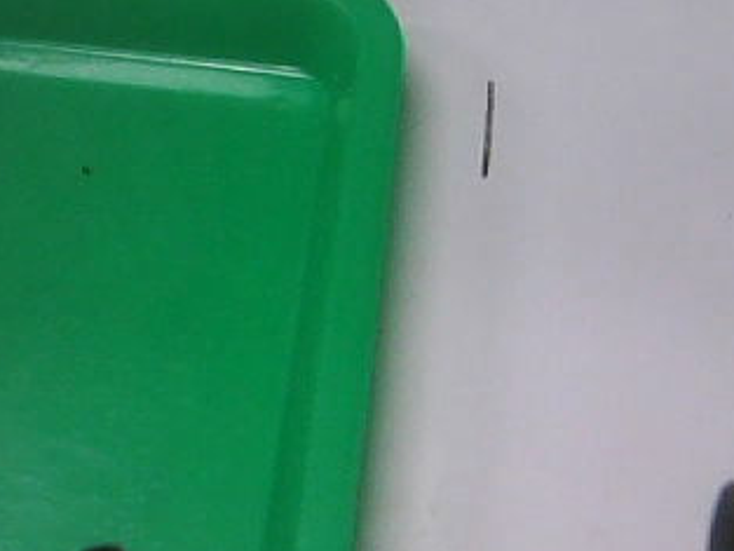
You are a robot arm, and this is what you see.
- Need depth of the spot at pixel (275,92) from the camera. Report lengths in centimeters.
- Approx. 37.8 centimeters.
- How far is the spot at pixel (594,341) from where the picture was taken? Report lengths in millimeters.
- Approx. 342 millimeters.
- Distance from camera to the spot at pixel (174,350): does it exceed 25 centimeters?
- Yep.
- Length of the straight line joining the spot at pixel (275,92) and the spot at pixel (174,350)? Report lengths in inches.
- Approx. 3.8 inches.
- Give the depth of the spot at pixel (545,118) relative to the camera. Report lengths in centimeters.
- Approx. 38.0 centimeters.
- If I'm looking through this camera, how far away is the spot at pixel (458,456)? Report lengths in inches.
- Approx. 12.7 inches.
